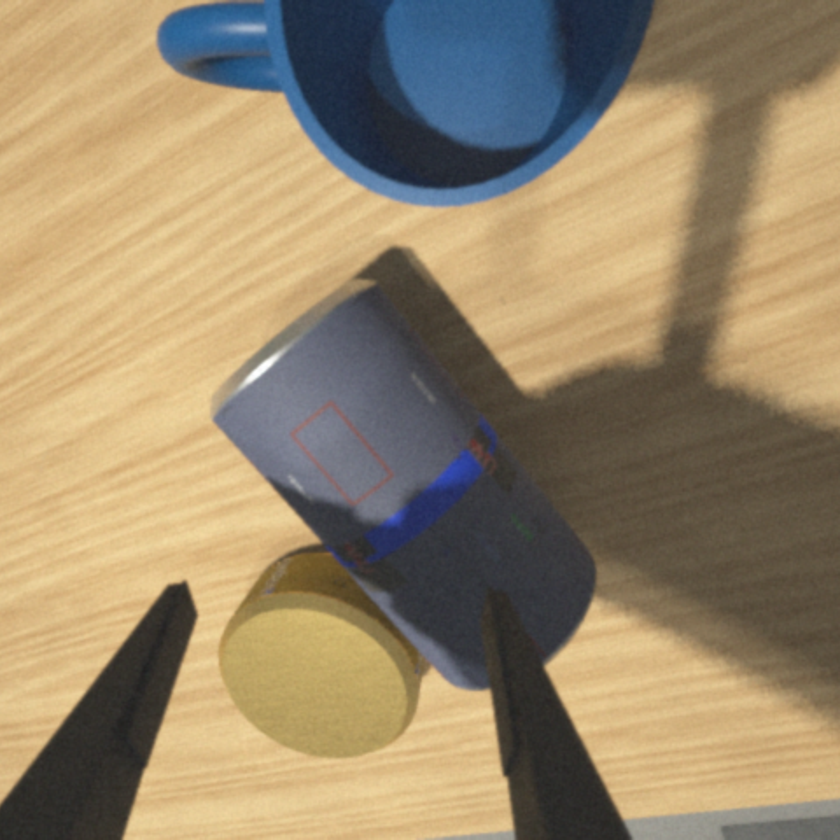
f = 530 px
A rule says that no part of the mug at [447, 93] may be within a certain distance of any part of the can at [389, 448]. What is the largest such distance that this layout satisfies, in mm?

25

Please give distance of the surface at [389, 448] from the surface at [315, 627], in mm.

98

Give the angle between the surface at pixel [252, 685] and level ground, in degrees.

0

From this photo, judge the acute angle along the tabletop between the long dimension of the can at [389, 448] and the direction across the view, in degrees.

51

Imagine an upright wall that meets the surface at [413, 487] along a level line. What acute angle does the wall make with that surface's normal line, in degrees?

25

